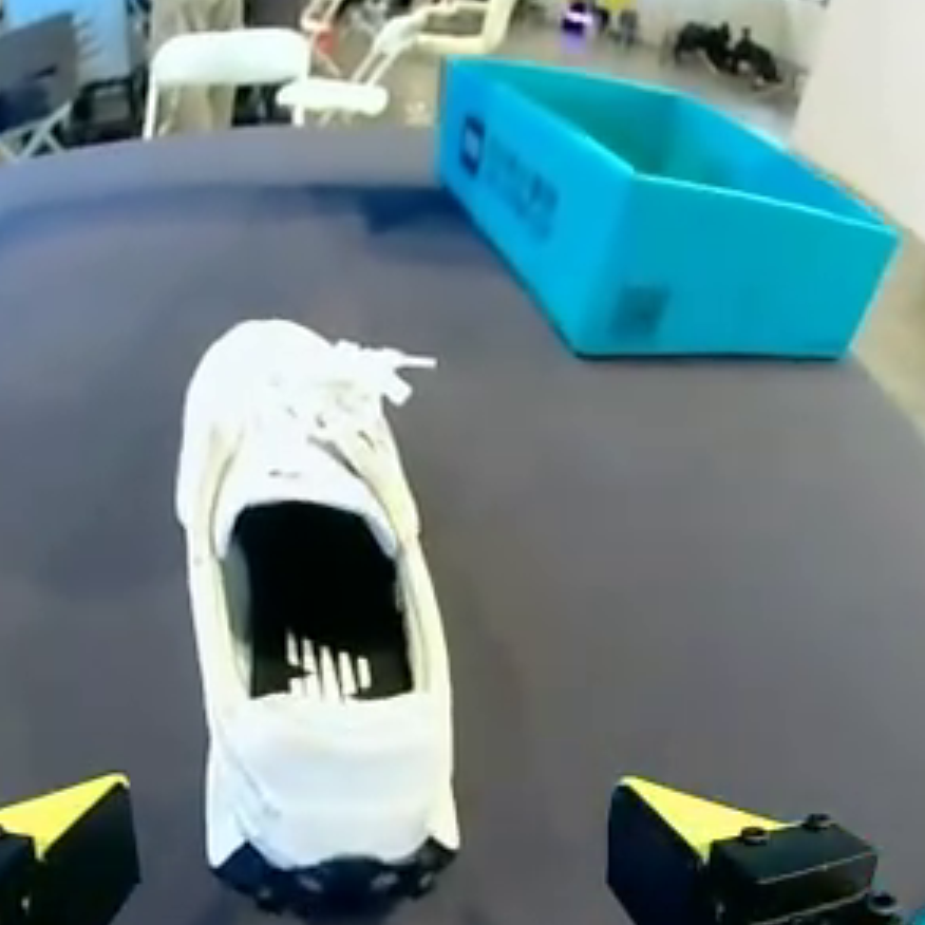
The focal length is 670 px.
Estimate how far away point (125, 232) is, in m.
0.54
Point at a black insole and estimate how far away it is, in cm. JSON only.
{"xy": [321, 578], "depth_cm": 26.0}
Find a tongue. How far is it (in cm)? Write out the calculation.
Position in the image: (302, 473)
Opposite edges: (220, 496), (375, 499)
Size in the image = √((375 - 220)² + (499 - 496)²) = 155 px
True size ≈ 4.9 cm
Distance from the camera = focal length × true size / size in the image = 670 × 4.9 / 155 = 21.2 cm
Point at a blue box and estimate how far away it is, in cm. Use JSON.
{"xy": [660, 229], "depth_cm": 36.0}
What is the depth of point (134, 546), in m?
0.32
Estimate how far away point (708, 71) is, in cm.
486.8
